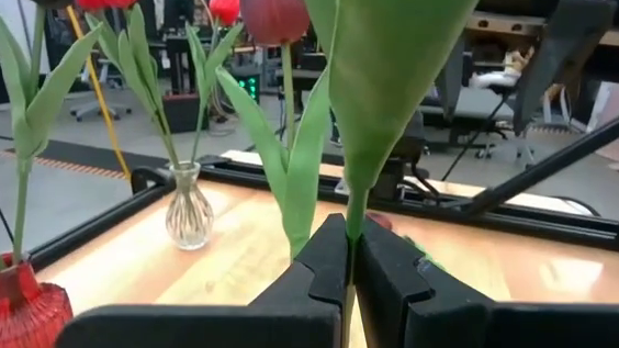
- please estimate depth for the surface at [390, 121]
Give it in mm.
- 80 millimetres
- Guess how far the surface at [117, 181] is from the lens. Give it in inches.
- 113.2 inches
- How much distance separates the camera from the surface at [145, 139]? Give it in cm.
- 377.5 centimetres
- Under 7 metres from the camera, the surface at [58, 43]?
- Yes
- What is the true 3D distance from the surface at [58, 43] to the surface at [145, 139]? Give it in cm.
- 181.2 centimetres
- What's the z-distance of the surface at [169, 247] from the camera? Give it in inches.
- 19.0 inches
